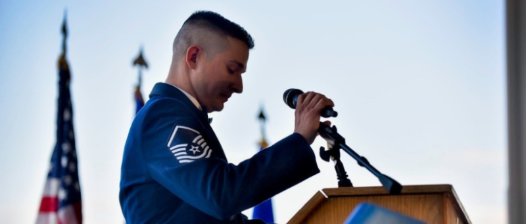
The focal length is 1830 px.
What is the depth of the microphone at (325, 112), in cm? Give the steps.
Opposite edges: (282, 97), (337, 113)
Actual size across the line of sight ≈ 15.2 cm
Apparent size = √((337 - 282)² + (113 - 97)²) = 57 px
Distance from the camera = focal length × actual size / apparent size = 1830 × 15.2 / 57 = 488.0 cm
